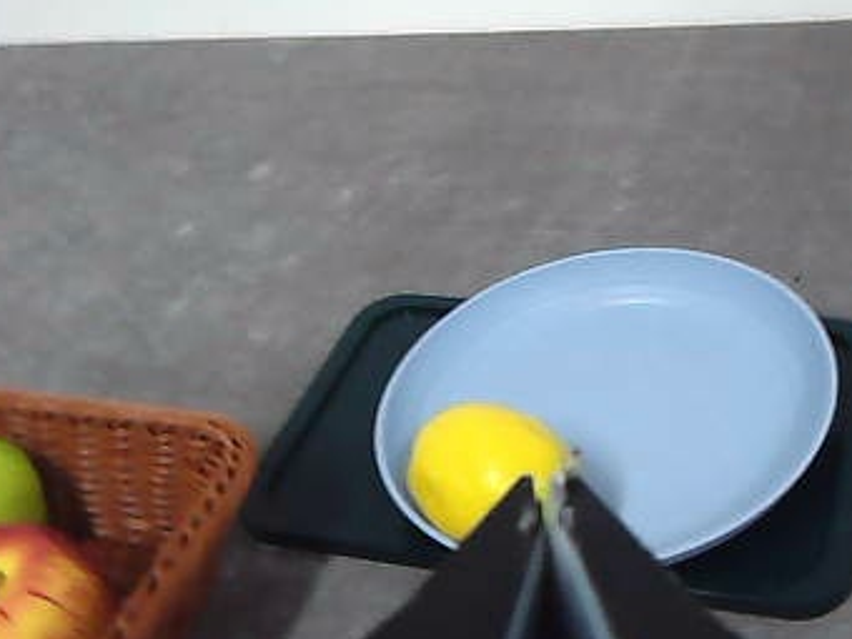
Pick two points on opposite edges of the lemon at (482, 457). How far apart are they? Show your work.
Real size ≈ 5.8 cm
Edge pixels: (413, 497), (544, 423)
Apparent size = √((544 - 413)² + (497 - 423)²) = 150 px
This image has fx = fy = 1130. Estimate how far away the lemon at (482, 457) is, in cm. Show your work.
Depth = focal length · real size / apparent size = 1130 · 5.8 / 150 = 43.7 cm
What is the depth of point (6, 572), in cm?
39.0
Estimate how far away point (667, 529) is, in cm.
44.4
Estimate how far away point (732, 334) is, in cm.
51.5
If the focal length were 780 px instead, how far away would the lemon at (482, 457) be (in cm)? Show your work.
Depth = focal length · real size / apparent size = 780 · 5.8 / 150 = 30.2 cm
